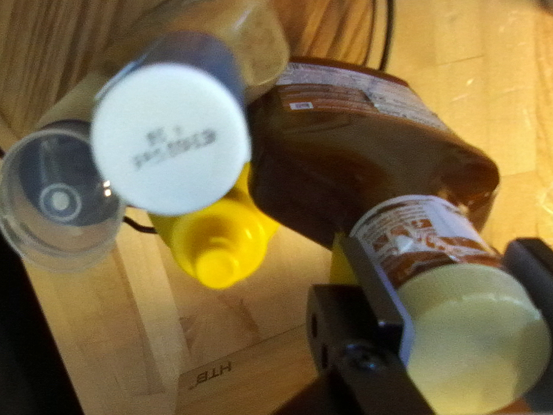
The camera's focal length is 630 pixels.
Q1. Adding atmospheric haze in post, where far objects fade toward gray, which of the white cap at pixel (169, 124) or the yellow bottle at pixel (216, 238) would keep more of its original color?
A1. the white cap

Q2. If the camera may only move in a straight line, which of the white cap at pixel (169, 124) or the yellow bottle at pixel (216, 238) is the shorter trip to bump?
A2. the white cap

